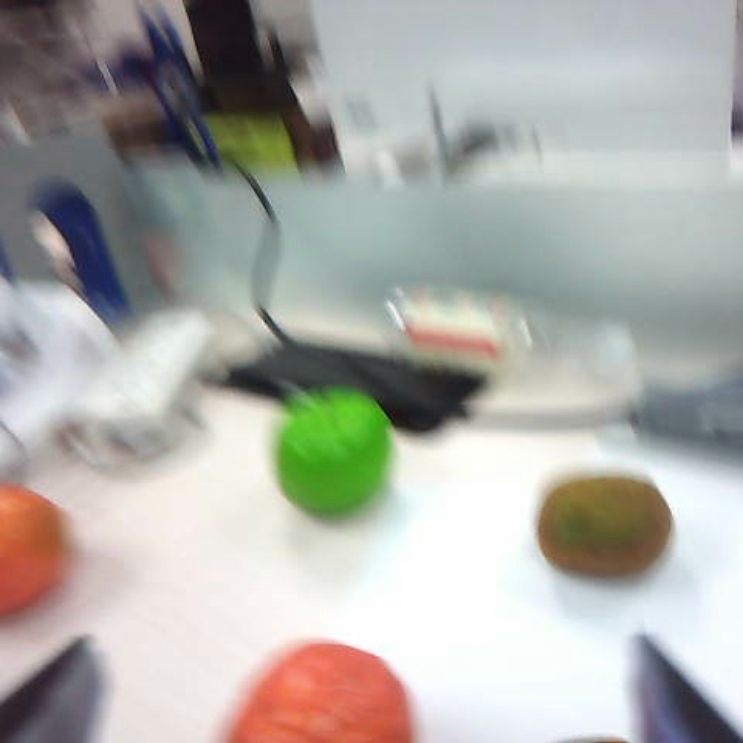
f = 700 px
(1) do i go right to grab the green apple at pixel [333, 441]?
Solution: nope
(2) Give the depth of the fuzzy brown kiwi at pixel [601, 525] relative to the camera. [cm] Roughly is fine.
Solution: 35 centimeters
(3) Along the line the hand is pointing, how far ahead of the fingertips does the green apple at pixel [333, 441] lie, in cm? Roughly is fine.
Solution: 27 centimeters
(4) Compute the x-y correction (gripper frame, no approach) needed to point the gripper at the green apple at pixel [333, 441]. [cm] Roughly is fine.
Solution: 5 centimeters left, 17 centimeters down
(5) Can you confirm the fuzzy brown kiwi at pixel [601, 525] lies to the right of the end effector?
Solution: yep
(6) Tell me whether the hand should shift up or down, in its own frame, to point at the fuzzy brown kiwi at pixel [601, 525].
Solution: down
